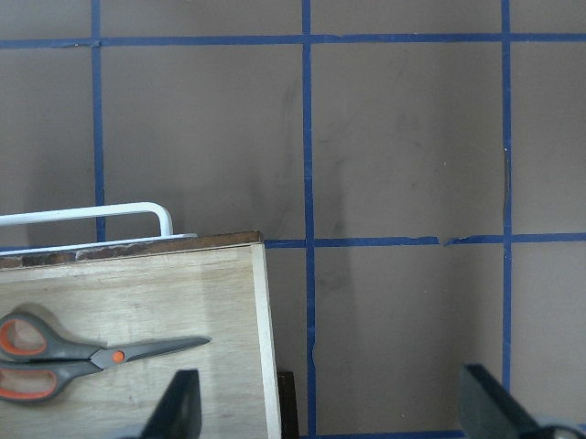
Of the white loop handle and the scissors, the fingers are closer to the white loop handle.
